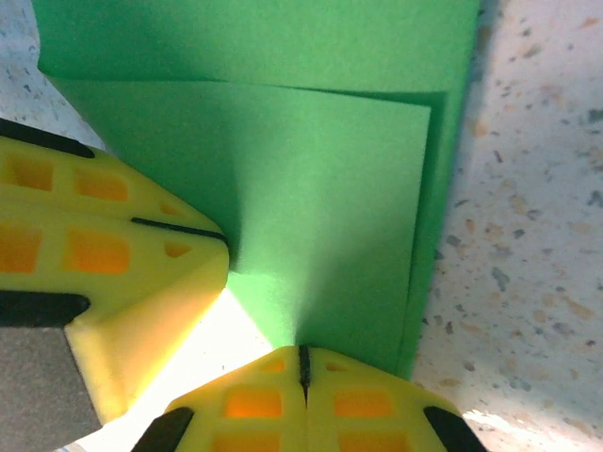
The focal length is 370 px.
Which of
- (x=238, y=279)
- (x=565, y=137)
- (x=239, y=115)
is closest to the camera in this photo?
(x=565, y=137)

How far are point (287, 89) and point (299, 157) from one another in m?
0.012

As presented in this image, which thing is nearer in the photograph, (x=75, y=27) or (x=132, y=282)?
(x=132, y=282)

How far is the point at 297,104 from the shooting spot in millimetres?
64

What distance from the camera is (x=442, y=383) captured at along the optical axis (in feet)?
0.253

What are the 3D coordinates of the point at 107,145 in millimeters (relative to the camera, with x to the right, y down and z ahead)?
(-50, -22, 93)

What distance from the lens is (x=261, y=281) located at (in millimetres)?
87

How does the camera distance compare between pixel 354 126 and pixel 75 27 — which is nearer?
pixel 354 126

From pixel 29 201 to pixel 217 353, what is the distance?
6.9 centimetres

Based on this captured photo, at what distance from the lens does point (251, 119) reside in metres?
0.070

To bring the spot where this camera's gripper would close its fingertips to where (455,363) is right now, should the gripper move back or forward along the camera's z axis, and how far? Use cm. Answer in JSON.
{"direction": "back", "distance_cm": 2.0}

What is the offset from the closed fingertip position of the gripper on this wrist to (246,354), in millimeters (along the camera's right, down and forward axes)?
(-18, 1, 13)

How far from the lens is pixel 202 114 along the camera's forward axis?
7.4 cm

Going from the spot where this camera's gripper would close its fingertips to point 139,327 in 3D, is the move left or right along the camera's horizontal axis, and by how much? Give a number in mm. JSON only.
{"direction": "left", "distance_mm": 29}

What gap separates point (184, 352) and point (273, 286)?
0.056 m

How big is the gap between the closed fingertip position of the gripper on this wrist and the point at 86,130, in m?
0.086

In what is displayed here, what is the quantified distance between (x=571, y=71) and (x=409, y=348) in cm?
5.5

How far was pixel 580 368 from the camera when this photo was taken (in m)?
0.062

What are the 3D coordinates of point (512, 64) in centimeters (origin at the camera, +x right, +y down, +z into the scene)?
(2.8, -2.2, 4.9)

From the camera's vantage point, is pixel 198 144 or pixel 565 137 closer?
pixel 565 137

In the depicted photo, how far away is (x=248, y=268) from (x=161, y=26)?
0.175ft

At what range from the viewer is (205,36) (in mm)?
67

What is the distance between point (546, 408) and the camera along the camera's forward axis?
0.223ft

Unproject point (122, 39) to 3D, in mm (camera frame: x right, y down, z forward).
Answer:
(-38, -40, 77)

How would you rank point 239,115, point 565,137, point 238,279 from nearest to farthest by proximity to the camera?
point 565,137 → point 239,115 → point 238,279

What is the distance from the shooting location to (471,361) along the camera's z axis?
7.1 centimetres
